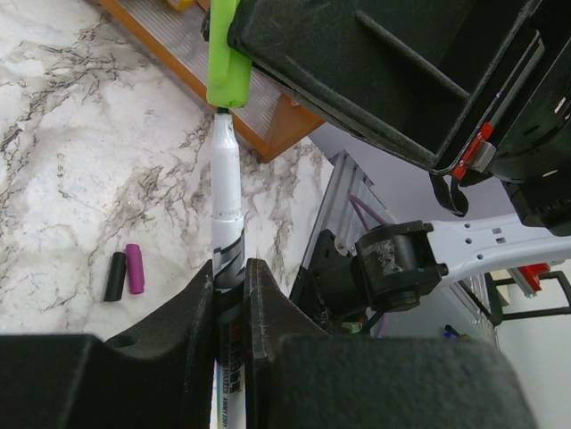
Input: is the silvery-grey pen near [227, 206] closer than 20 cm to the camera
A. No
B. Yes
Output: B. Yes
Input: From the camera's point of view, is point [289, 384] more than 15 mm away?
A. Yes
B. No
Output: A. Yes
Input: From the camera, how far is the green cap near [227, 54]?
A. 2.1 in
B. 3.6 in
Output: B. 3.6 in
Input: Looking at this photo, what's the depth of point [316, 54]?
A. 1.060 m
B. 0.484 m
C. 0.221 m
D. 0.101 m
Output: D. 0.101 m
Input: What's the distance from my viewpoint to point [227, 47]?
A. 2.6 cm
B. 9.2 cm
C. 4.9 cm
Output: B. 9.2 cm
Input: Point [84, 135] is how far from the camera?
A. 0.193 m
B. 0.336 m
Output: B. 0.336 m
